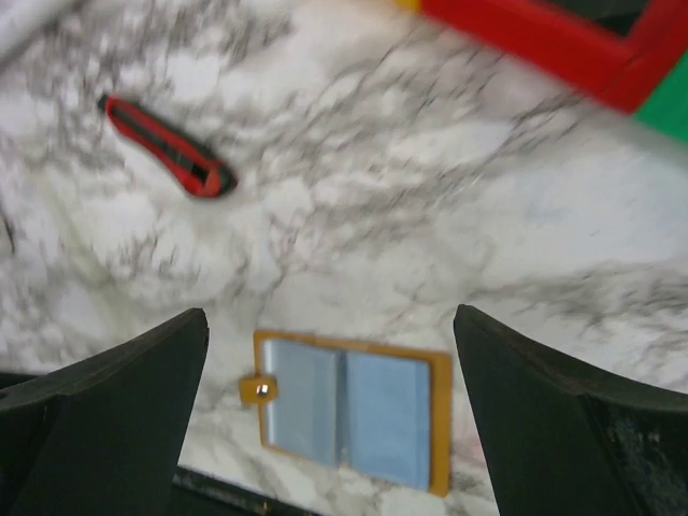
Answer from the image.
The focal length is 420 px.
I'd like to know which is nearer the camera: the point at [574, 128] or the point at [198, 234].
The point at [574, 128]
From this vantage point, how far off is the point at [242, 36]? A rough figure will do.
31 cm
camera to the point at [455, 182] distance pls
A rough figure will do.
26 cm
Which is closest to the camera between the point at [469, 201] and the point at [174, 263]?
The point at [469, 201]
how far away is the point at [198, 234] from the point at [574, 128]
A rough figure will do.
29 cm
